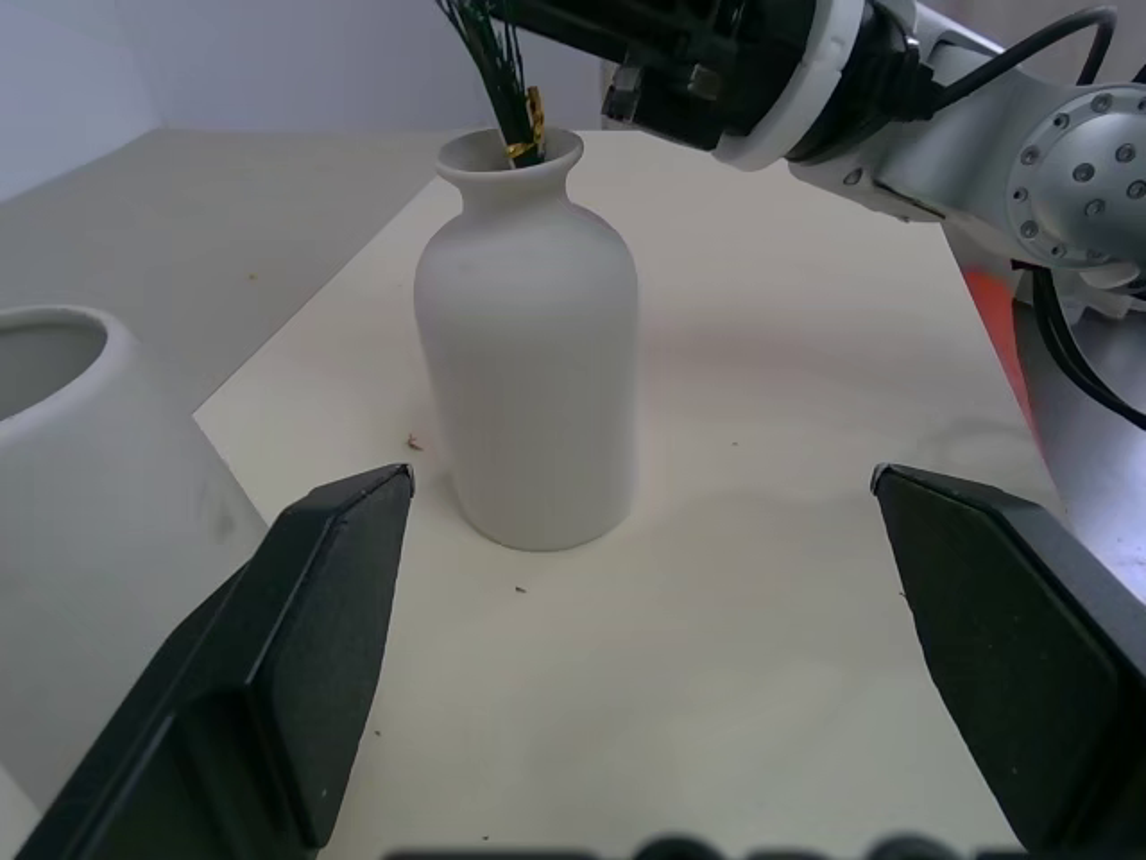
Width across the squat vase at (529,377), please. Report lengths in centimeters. roughly 7.3 centimeters
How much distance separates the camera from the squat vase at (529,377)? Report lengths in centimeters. 22.4 centimeters.
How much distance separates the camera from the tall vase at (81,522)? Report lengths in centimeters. About 12.5 centimeters from the camera.
